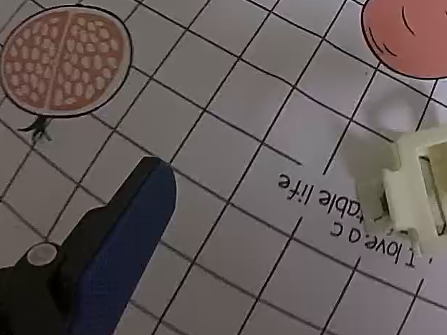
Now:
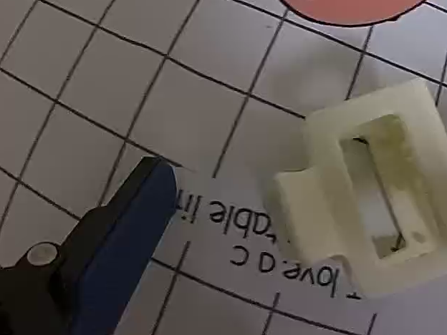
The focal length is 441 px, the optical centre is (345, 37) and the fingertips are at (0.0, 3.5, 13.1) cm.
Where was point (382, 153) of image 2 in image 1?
[437, 169]
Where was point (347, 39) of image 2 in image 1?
[419, 88]
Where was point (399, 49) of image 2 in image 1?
out of view
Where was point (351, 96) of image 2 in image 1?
[421, 128]
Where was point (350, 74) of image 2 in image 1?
[420, 112]
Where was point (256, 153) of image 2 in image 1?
[353, 160]
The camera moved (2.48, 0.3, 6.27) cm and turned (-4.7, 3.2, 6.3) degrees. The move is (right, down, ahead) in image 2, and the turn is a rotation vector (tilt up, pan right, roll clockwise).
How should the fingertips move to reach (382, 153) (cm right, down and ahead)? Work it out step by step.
Match in image 1: (437, 169)
Lens distortion: too large to triangulate
Estimated depth ≈ 11.8 cm
Right of the camera = (x − centre x) × depth ÷ focal length = (382 − 345) × 11.8 ÷ 441 = 1.0 cm
Down from the camera = (y − centre y) × depth ÷ focal length = (153 − 37) × 11.8 ÷ 441 = 3.1 cm
Offset = (right, down, depth) − fingertips = (1.0, 3.1, 11.8) − (0.0, 3.5, 13.1) = (1.0, -0.4, -1.3) cm
Between the fingers? yes
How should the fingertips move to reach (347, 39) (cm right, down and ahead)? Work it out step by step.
Match in image 1: (419, 88)
Lens distortion: small
Without the rotation = (419, 88) rotated by (4.7, -3.2, -6.3) degrees = (397, 44)
Shift in x = 397 − 347 = 50 px
Pixels from centre = 397 − 345 = 52 px
Depth = (focal length × move right − pixels from centre × move ahead) ÷ shift = (441 × 2.48 − 52 × 6.27) ÷ 50 = (1093.68 − 326.04) ÷ 50 = 767.64 ÷ 50 = 15.4 cm
Right of the camera = (x − centre x) × depth ÷ focal length = (347 − 345) × 15.4 ÷ 441 = 0.1 cm
Down from the camera = (y − centre y) × depth ÷ focal length = (39 − 37) × 15.4 ÷ 441 = 0.1 cm
Offset = (right, down, depth) − fingertips = (0.1, 0.1, 15.4) − (0.0, 3.5, 13.1) = (0.1, -3.4, 2.3) cm
Between the fingers? no
